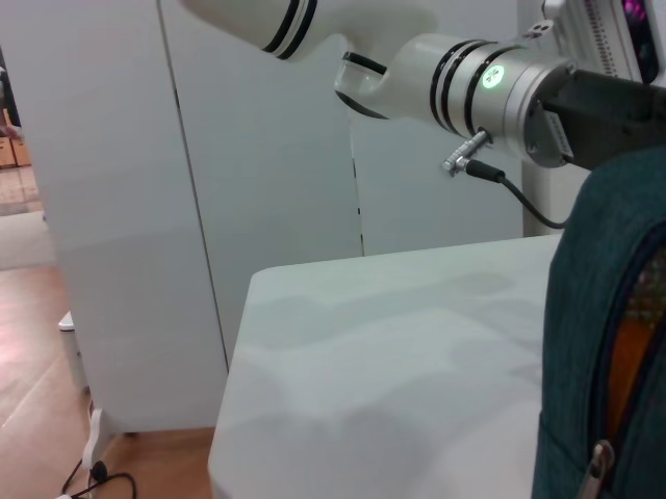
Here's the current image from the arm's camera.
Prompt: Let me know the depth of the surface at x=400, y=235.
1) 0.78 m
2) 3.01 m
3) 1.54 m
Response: 3)

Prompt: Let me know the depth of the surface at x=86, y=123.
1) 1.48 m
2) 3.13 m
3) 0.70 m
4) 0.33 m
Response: 1)

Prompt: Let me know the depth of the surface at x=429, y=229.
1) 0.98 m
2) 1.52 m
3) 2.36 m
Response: 2)

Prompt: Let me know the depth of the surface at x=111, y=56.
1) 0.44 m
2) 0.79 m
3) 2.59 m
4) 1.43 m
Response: 4)

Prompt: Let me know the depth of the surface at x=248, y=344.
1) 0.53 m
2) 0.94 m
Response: 1)

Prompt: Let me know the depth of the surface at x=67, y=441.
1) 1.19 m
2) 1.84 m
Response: 2)

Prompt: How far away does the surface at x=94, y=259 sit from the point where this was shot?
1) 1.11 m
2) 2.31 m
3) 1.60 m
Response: 3)

